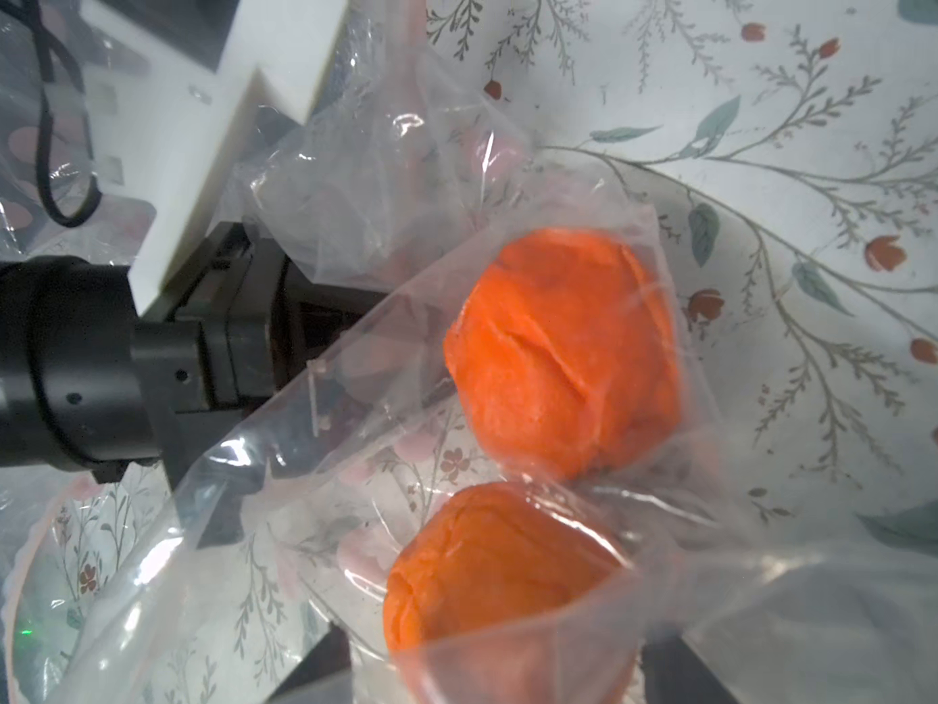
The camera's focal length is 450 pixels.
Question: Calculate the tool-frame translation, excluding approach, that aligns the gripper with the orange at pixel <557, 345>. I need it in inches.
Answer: Right: 0.5in; up: 1.8in

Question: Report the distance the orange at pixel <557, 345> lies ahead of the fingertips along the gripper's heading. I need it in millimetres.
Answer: 48mm

